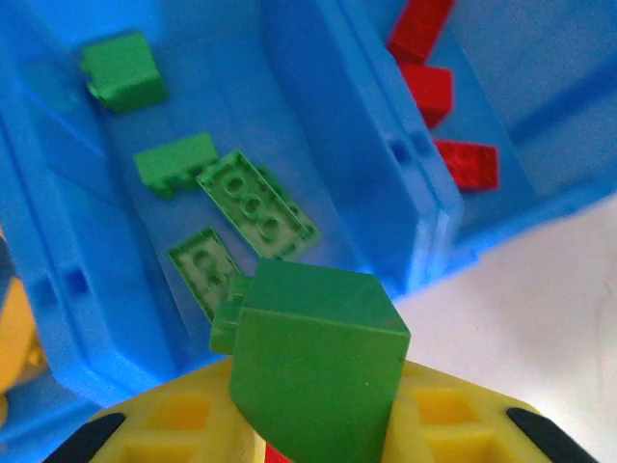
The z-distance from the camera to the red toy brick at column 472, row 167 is 26.7 cm.
